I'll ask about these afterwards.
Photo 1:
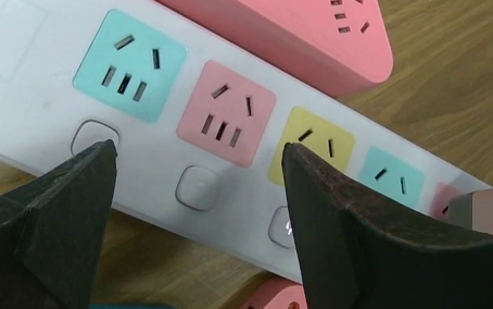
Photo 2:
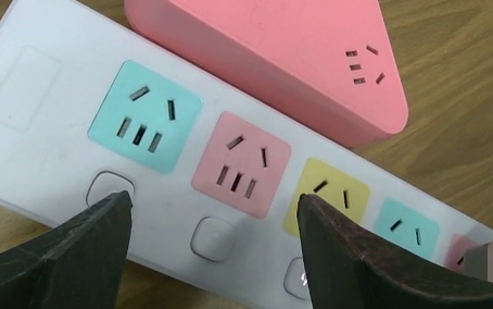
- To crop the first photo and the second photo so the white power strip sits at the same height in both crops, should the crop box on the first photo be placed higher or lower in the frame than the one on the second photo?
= higher
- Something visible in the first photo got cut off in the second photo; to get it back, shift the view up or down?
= down
